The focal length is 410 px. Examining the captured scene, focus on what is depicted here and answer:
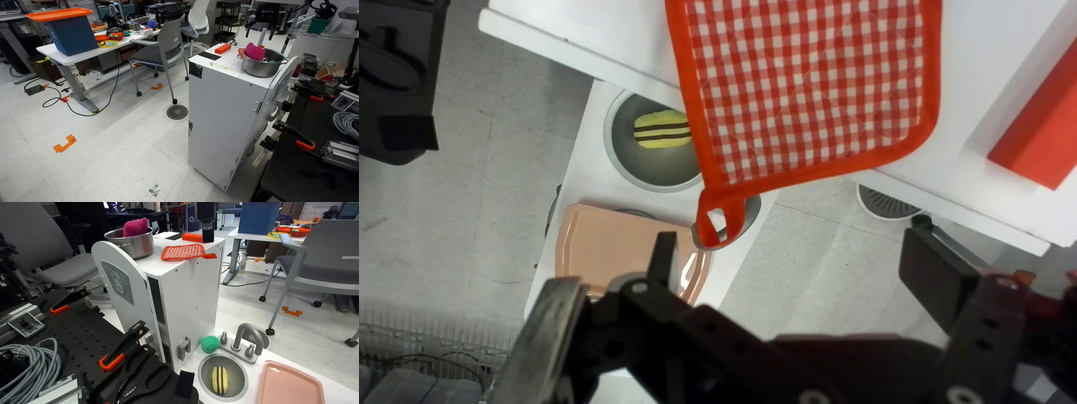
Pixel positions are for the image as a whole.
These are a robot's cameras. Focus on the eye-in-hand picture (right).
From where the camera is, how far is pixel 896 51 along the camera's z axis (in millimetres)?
169

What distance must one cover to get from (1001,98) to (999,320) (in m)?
0.133

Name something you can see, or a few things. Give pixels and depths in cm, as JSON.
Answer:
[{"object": "orange-red checked square", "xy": [807, 85], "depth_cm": 17.4}]

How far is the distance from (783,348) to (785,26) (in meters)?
0.127

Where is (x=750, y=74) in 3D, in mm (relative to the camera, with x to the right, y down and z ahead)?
(14, -52, 167)

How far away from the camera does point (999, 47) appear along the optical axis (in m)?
0.174

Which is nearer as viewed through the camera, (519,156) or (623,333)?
(623,333)

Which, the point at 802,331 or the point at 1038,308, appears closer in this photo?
the point at 1038,308

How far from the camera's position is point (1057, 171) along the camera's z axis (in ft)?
0.594

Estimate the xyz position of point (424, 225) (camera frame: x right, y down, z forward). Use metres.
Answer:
(-0.784, 0.064, 1.106)

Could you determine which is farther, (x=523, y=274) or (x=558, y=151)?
(x=523, y=274)

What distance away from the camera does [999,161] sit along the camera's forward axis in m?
0.188

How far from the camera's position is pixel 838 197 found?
3.638ft

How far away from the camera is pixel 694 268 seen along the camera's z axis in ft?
2.074

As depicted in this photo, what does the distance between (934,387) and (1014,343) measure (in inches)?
1.09

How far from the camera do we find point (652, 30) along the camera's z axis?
167mm

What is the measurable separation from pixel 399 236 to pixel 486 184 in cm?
30.8

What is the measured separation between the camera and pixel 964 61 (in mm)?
177
